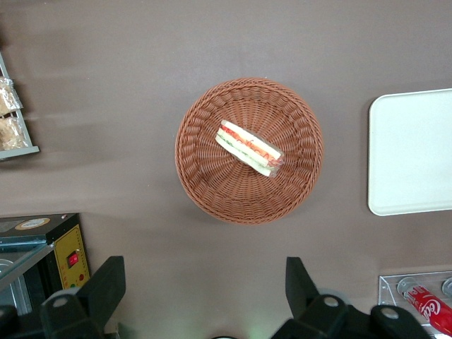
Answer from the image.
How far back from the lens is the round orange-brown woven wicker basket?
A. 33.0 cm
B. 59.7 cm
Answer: B
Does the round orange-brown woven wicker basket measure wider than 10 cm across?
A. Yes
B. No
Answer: A
